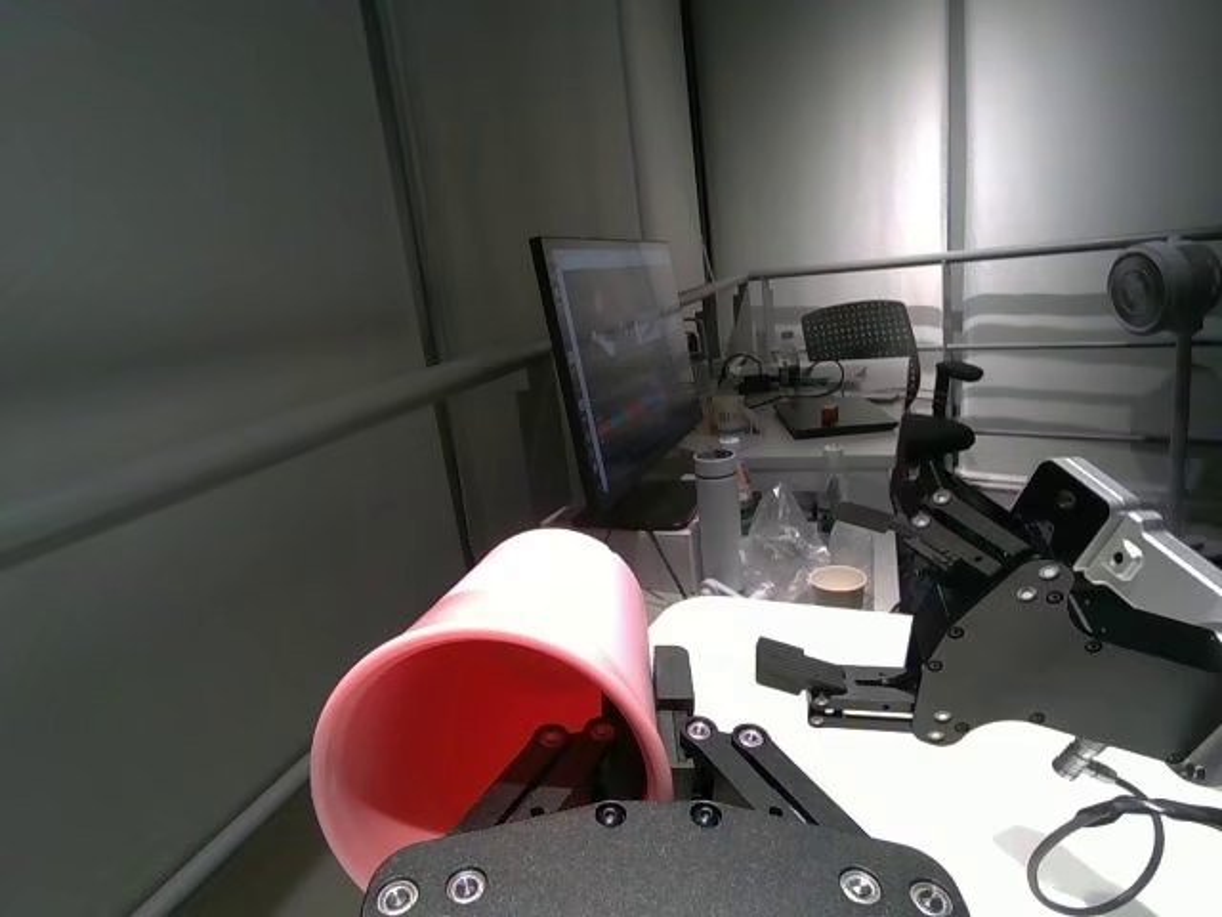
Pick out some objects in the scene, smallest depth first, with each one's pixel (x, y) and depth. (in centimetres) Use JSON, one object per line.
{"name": "paper cup", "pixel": [829, 585], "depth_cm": 99.1}
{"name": "clear plastic bottle", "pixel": [850, 545], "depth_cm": 103.8}
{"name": "clear plastic bag", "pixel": [781, 547], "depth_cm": 110.4}
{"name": "gray thermos bottle", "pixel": [715, 469], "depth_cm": 111.3}
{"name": "black computer monitor", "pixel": [613, 314], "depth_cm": 116.0}
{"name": "clear plastic bottle", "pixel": [745, 491], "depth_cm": 129.1}
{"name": "black laptop", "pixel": [802, 417], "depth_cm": 170.7}
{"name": "clear plastic bottle", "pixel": [787, 354], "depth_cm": 238.9}
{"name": "black office chair", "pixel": [873, 329], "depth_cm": 271.2}

